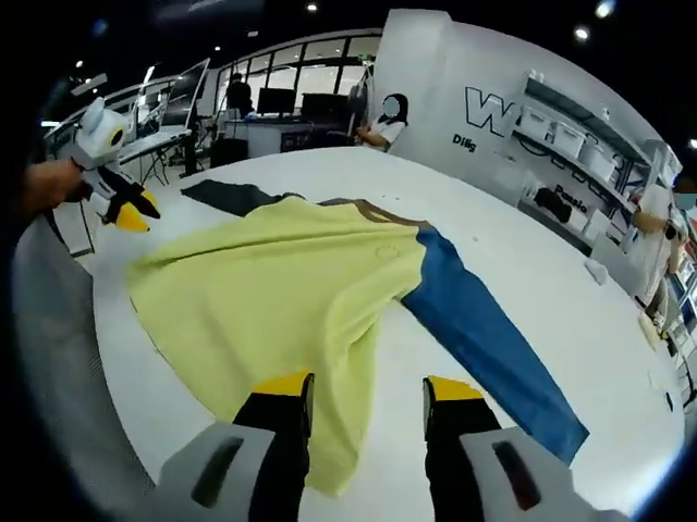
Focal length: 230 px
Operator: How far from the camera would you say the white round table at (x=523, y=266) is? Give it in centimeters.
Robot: 40.0 cm.
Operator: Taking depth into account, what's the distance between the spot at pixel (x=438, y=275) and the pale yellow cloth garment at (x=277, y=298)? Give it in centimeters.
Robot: 20.4 cm.
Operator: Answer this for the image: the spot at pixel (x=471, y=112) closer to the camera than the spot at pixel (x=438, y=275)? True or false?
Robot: False.
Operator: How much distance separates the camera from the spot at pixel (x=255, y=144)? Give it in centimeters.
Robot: 191.4 cm.
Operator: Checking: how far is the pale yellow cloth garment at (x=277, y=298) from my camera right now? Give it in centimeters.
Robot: 22.3 cm.
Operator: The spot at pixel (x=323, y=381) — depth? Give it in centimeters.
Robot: 15.9 cm.
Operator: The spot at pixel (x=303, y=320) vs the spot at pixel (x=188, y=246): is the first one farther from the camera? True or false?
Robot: False.
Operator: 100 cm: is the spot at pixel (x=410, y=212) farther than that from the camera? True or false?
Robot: False.
